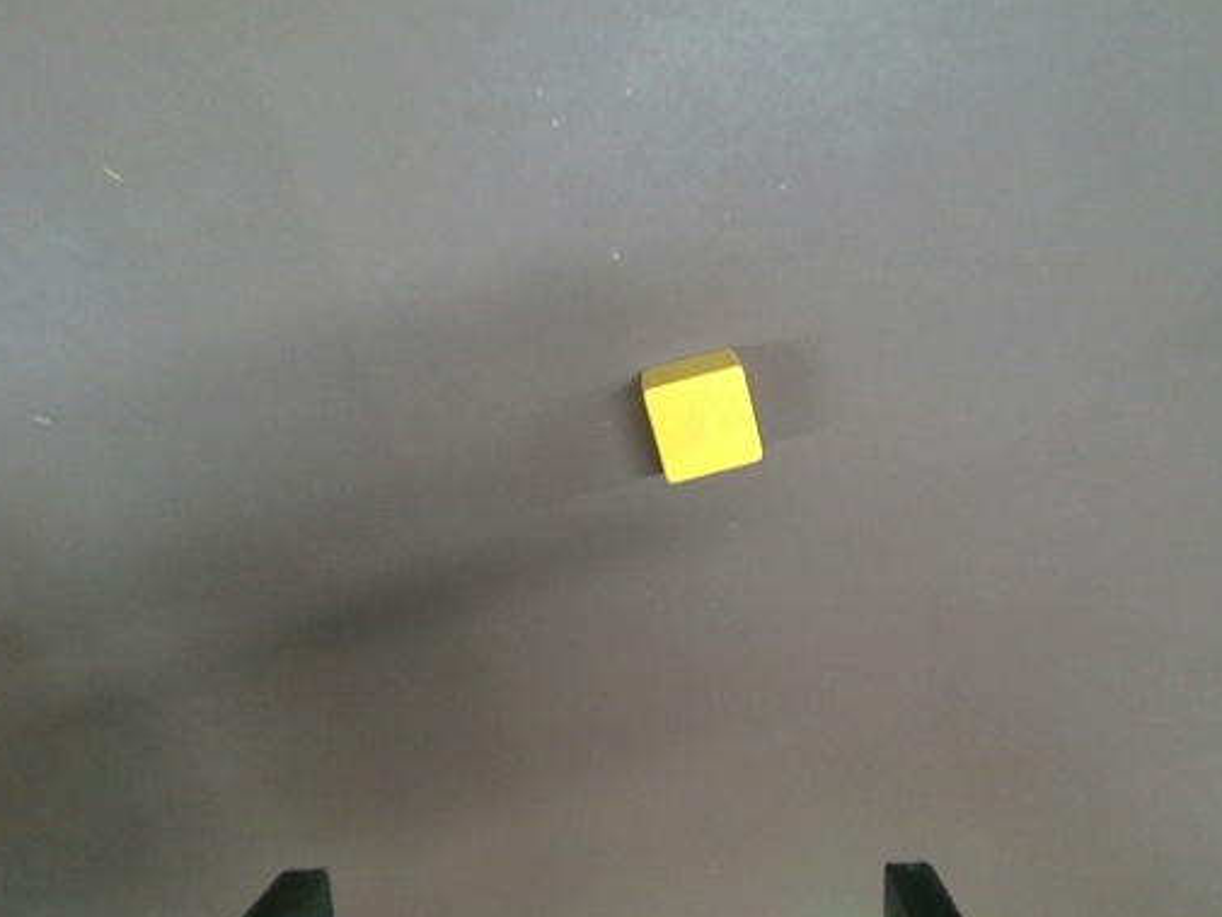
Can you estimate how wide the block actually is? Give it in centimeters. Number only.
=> 5.2
